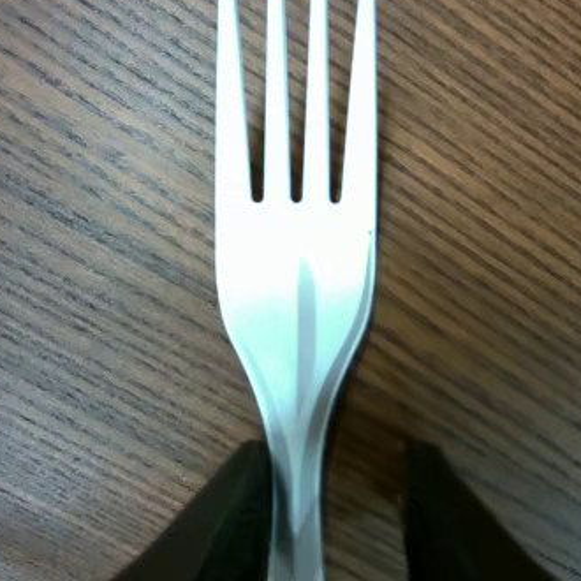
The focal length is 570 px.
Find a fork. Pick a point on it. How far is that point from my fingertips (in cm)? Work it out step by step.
Where the fingertips would meet: pixel (337, 468), depth ≈ 9.5 cm
Fork: pixel (296, 247), depth ≈ 9.7 cm
Ahead = object depth − fingertip depth = 9.7 − 9.5 = 0.2 cm
Right of the fingertips ≈ -0.7 cm
Down from the fingertips ≈ -3.7 cm
Straight-line distance = √(ahead² + right² + down²) = √(0.2² + (-0.7)² + (-3.7)²) = 3.8 cm
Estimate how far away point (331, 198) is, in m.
0.099
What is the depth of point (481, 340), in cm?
10.2
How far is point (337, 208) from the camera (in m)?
0.098
